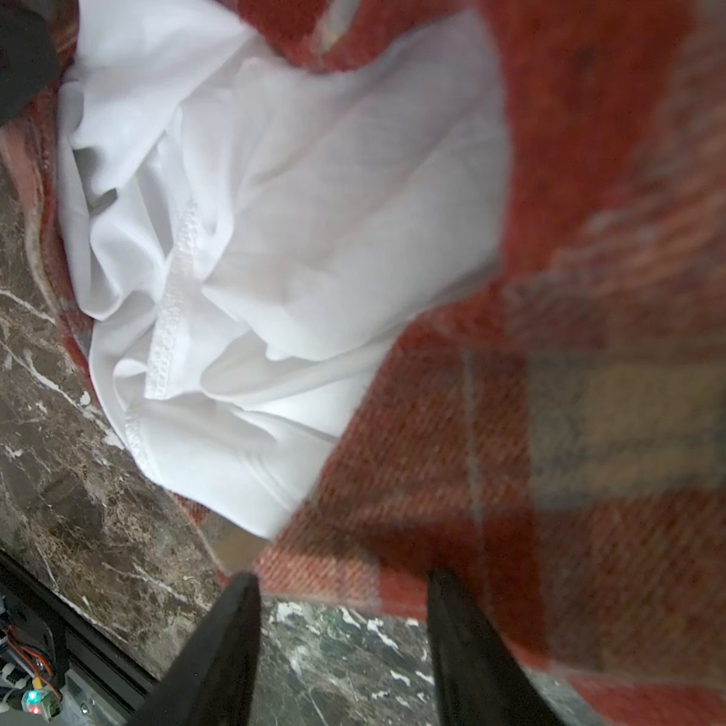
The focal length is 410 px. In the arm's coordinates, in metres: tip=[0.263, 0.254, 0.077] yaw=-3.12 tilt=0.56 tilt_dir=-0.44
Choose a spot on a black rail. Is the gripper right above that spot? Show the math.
Black rail: at (16, 567)
Going straight down, the gripper lands at: (361, 562)
Error right in the picture ≈ -0.358 m
Error up in the picture ≈ -0.173 m
Picture right, in the arm's axes = (cos(yaw), sin(yaw)) = (cos(-3.12), sin(-3.12)) = (-1.000, -0.022)
Picture up, in the arm's axes = (-sin(yaw), cos(yaw)) = (0.022, -1.000)
Move = error right × picture right + error up × picture up = -0.358 × (-1.000, -0.022) + (-0.173) × (0.022, -1.000) = (0.354, 0.181) m
Target = tip + move = (0.263, 0.254) + (0.354, 0.181) = (0.617, 0.435) m
Length of the move = √(0.354² + 0.181²) = 0.398 m
Lined up (within 0.02 m)? 0.398 ≥ 0.02, so no
